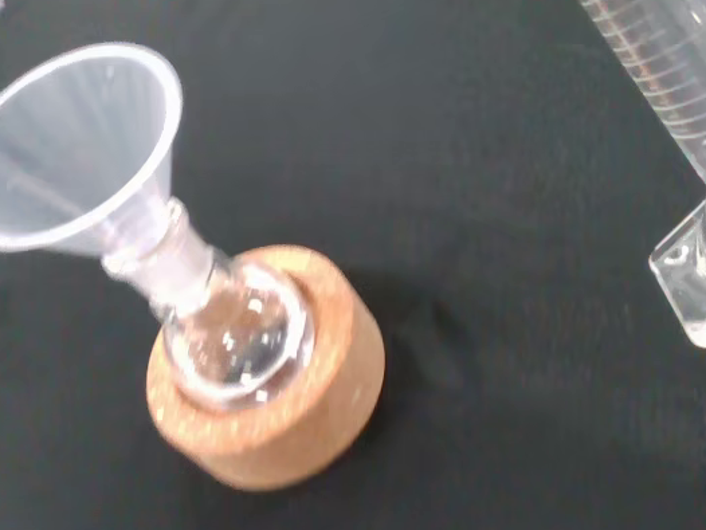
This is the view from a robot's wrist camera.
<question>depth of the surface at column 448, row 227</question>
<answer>~31.5 cm</answer>
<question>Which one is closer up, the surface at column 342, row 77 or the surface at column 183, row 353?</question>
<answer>the surface at column 183, row 353</answer>
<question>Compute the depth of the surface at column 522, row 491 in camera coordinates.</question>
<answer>~24.3 cm</answer>
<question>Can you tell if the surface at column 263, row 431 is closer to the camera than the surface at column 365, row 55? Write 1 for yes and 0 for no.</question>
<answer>1</answer>
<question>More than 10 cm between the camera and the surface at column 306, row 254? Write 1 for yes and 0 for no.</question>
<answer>1</answer>
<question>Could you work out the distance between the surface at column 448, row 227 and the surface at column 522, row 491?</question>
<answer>~11.0 cm</answer>
